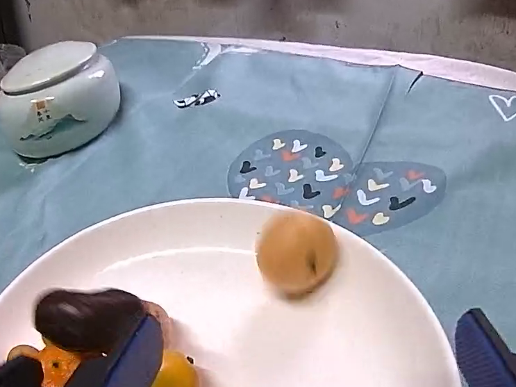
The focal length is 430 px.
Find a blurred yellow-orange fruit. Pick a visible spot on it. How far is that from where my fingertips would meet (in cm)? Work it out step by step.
Where the fingertips would meet: pixel (316, 320), depth ~ 12.9 cm
Blurred yellow-orange fruit: pixel (297, 263), depth ~ 22.1 cm
Forward = object depth - fingertip depth = 22.1 - 12.9 = 9.2 cm
Right of the fingertips ~ -0.9 cm
Down from the fingertips ~ -0.5 cm
Straight-line distance = sqrt(forward**2 + right**2 + down**2) = sqrt(9.2**2 + (-0.9)**2 + (-0.5)**2) = 9.3 cm
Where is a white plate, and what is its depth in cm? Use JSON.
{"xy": [373, 305], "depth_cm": 21.1}
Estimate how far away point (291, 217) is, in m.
0.23
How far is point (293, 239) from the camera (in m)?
0.22
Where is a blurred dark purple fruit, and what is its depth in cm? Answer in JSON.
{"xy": [85, 319], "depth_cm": 14.9}
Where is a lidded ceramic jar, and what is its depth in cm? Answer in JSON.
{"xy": [57, 107], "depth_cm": 33.0}
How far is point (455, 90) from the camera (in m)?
0.43
